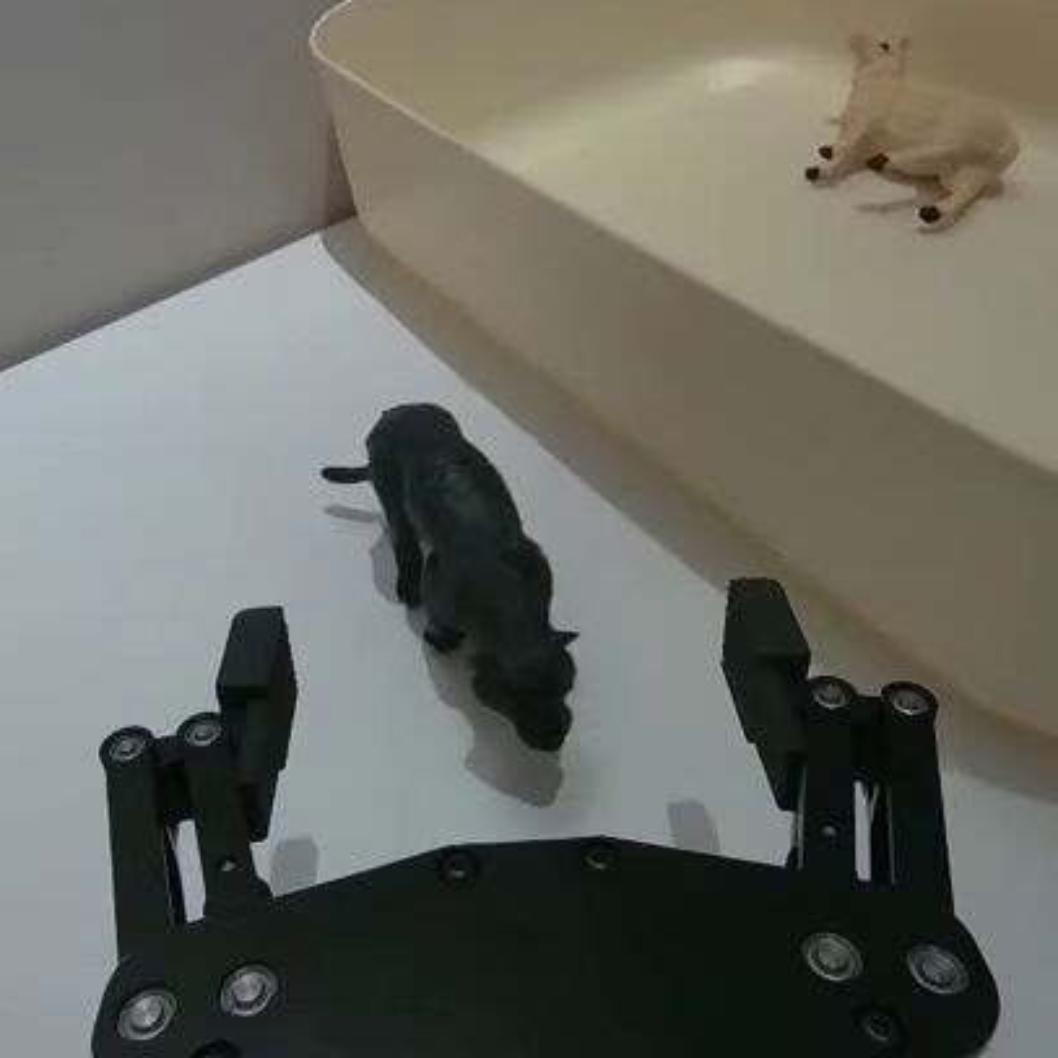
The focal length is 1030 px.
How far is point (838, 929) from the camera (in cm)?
11.1
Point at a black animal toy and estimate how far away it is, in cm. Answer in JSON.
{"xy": [469, 562], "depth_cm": 20.4}
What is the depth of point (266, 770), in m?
0.16
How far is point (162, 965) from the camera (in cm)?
11.1
